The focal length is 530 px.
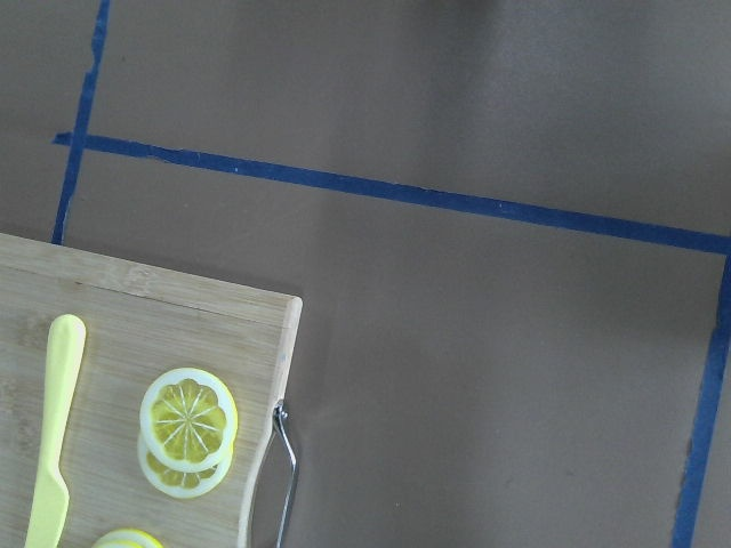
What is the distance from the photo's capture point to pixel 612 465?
289 mm

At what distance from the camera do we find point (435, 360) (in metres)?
0.307

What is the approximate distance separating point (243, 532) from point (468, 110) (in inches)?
10.97

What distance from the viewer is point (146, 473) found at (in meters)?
0.310

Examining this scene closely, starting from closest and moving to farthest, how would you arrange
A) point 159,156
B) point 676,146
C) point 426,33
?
1. point 676,146
2. point 426,33
3. point 159,156

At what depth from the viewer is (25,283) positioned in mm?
333

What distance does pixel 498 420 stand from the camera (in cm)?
30.0

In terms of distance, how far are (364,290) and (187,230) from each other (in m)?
0.120

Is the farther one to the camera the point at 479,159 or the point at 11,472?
the point at 11,472

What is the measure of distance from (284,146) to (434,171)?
0.093 meters

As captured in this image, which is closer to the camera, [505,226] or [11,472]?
[505,226]

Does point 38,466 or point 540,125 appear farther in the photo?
point 38,466

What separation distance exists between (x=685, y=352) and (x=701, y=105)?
0.135m

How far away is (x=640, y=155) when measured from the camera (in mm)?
292

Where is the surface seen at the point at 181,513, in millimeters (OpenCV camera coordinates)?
(-109, 142, 310)

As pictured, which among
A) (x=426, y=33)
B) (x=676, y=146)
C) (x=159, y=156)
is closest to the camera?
(x=676, y=146)

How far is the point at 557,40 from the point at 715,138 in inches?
3.99

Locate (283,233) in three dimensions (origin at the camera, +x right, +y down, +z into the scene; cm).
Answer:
(-5.1, -2.4, 32.4)

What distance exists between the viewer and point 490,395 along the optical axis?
0.301 metres

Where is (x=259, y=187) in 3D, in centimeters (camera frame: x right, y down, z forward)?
(-6.6, -5.2, 32.8)

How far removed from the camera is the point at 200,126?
1.101ft

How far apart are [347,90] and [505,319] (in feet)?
0.542

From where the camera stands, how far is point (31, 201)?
354 mm
